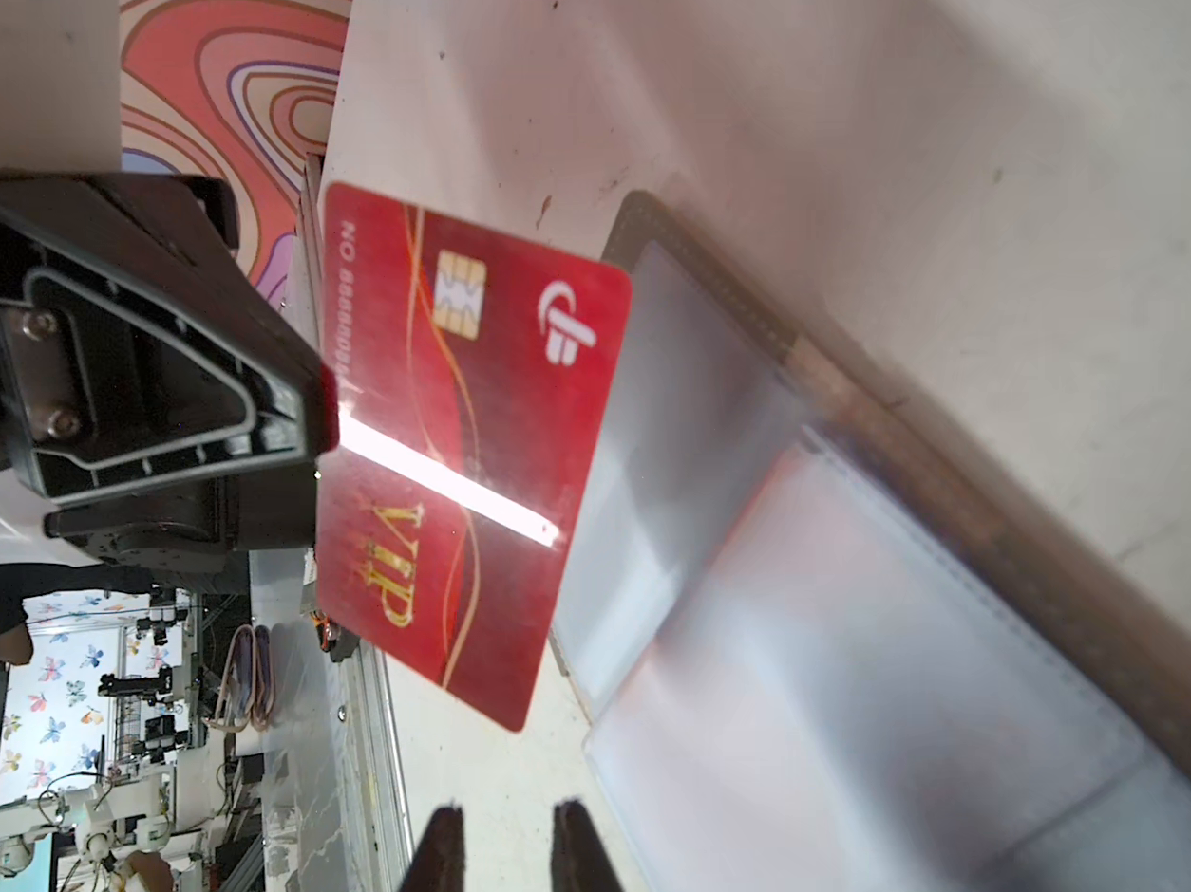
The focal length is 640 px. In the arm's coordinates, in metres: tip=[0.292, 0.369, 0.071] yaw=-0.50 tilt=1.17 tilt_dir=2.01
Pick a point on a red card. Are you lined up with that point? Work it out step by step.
Red card: at (469, 323)
Spot straight below the gripper: (729, 784)
Offset right in the image: about 0.000 m
Offset up in the image: about 0.073 m
Image right, in the arm's axes = (cos(yaw), sin(yaw)) = (cos(-0.50), sin(-0.50)) = (0.878, -0.479)
Image up, in the arm's axes = (-sin(yaw), cos(yaw)) = (0.479, 0.878)
Move = offset right * image right + offset up * image up = 0.000 * (0.878, -0.479) + 0.073 * (0.479, 0.878) = (0.035, 0.064) m
New position = tip + move = (0.292, 0.369) + (0.035, 0.064) = (0.327, 0.433) m
Length of the move = sqrt(0.035^2 + 0.064^2) = 0.073 m
Lined up (within 0.02 m)? 0.073 >= 0.02, so no
